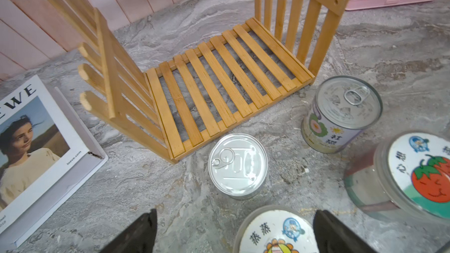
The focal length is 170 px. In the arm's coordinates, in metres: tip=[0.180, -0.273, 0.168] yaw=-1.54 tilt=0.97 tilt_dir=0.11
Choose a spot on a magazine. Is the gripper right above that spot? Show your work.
Magazine: at (47, 141)
Going straight down, the gripper lands at: (244, 217)
Error right in the picture ≈ -0.336 m
Error up in the picture ≈ 0.109 m
Picture right, in the arm's axes = (cos(yaw), sin(yaw)) = (cos(-1.54), sin(-1.54)) = (0.031, -1.000)
Picture up, in the arm's axes = (-sin(yaw), cos(yaw)) = (1.000, 0.031)
Move = error right × picture right + error up × picture up = -0.336 × (0.031, -1.000) + 0.109 × (1.000, 0.031) = (0.099, 0.339) m
New position = tip + move = (0.180, -0.273) + (0.099, 0.339) = (0.279, 0.066) m
Length of the move = √(0.099² + 0.339²) = 0.353 m
Lined up (within 0.02 m)? 0.353 ≥ 0.02, so no
